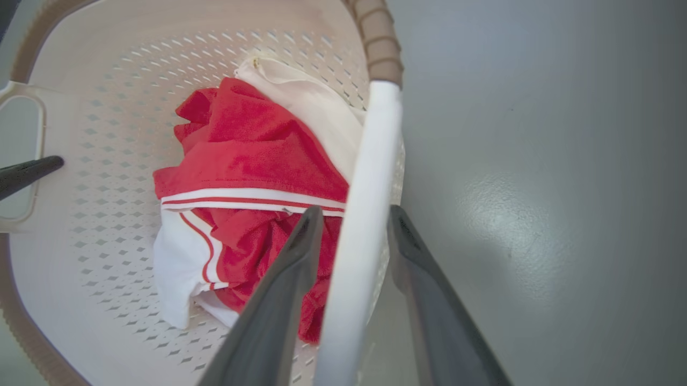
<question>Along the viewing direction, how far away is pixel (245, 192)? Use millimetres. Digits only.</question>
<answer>178</answer>
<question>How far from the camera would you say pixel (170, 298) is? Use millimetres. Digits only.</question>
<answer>205</answer>
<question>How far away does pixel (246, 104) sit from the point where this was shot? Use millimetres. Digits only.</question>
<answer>189</answer>
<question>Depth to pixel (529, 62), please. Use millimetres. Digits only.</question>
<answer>190</answer>
